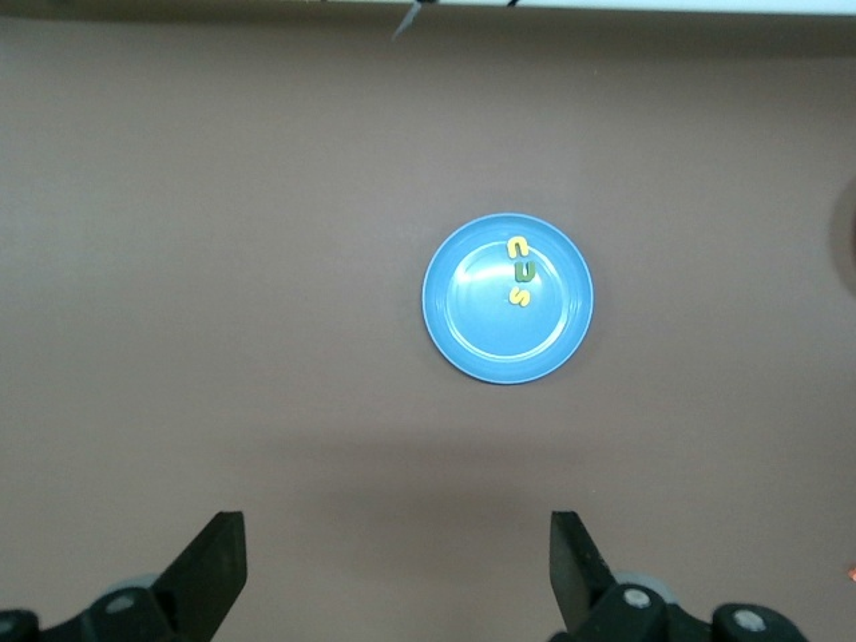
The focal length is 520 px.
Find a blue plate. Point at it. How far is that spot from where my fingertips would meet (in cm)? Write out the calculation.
Where the fingertips would meet: at (399, 522), depth ≈ 16.4 cm
Blue plate: at (506, 288), depth ≈ 61.9 cm
Ahead = object depth - fingertip depth = 61.9 - 16.4 = 45.5 cm
Right of the fingertips ≈ 9.9 cm
Down from the fingertips ≈ -10.8 cm
Distance = √(ahead² + right² + down²) = √(45.5² + 9.9² + (-10.8)²) = 47.8 cm
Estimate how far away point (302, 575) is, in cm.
63.9
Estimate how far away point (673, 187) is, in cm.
61.6
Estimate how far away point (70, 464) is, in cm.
64.6
